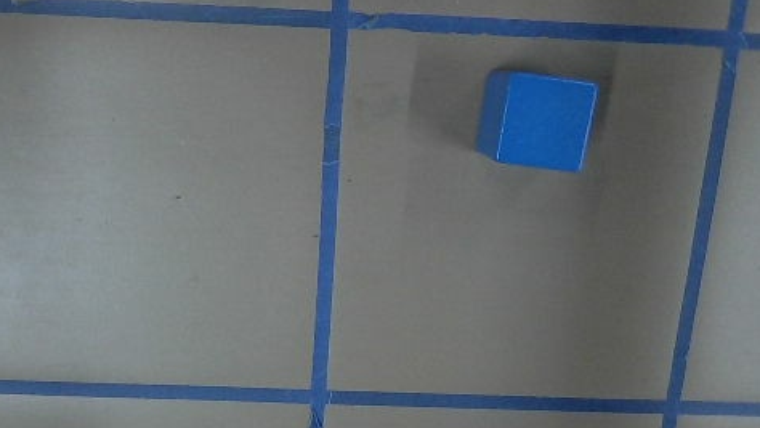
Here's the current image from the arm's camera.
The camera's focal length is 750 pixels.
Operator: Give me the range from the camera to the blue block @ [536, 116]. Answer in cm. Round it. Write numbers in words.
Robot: forty-one centimetres
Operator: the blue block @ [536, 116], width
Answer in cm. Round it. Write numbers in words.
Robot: six centimetres
